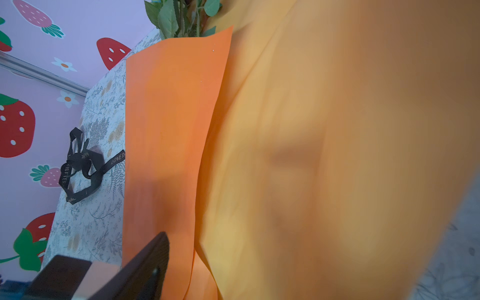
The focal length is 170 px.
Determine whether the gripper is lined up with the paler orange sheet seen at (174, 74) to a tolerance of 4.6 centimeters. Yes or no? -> no
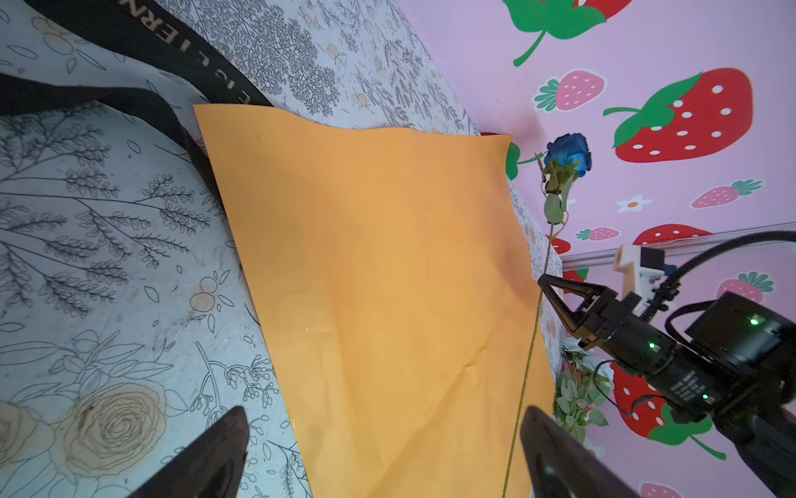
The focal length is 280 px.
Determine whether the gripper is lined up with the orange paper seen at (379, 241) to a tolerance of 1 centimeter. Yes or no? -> no
